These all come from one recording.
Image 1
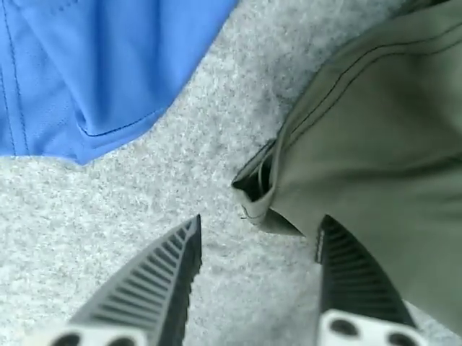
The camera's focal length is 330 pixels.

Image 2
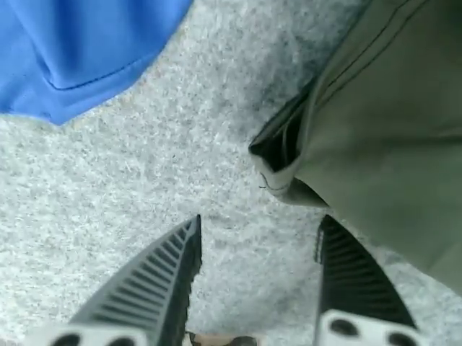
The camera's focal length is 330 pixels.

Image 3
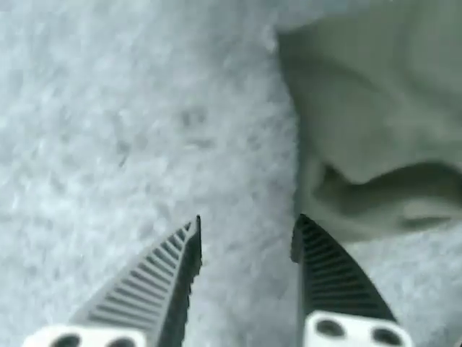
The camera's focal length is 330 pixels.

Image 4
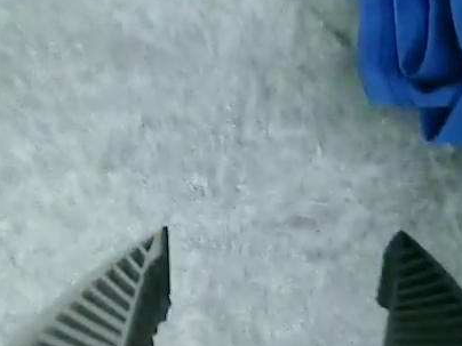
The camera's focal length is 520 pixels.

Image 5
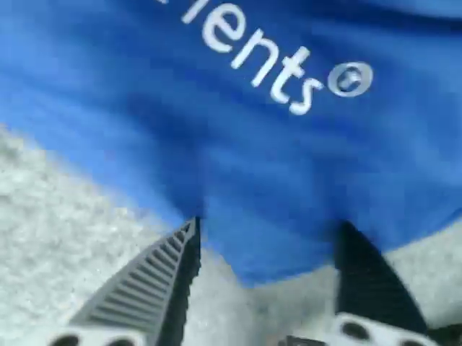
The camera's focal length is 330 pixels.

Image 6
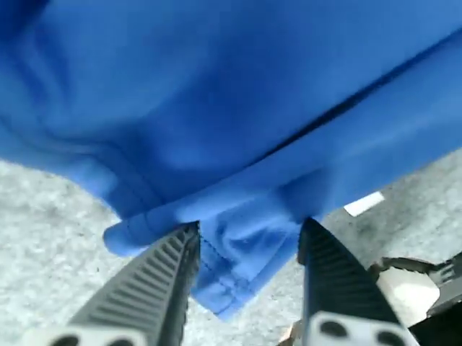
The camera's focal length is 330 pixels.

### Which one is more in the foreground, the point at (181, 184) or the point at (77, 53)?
point at (77, 53)

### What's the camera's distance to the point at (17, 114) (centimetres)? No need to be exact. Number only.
9

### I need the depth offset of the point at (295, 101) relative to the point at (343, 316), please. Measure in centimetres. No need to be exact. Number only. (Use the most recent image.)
4

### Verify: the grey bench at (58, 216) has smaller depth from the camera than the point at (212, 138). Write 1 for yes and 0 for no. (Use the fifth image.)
0

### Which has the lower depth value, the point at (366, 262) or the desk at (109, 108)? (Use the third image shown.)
desk at (109, 108)

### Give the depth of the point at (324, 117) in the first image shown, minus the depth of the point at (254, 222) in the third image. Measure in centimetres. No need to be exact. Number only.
-3

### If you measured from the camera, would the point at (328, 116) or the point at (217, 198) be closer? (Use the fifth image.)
point at (328, 116)

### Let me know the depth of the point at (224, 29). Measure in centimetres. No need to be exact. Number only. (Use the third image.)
15

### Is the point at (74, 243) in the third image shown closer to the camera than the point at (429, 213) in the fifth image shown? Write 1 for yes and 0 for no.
0

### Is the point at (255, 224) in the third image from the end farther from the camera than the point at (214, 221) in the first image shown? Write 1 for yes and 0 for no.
1

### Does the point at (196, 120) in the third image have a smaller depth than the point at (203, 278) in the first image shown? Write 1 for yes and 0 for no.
1

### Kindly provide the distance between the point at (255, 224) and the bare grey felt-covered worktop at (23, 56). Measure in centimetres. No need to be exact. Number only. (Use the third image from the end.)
13

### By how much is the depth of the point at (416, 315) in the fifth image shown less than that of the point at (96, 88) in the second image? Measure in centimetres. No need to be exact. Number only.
6

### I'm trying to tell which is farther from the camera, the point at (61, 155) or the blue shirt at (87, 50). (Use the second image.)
point at (61, 155)

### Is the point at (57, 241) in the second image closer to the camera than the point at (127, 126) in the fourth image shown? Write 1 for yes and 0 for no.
1

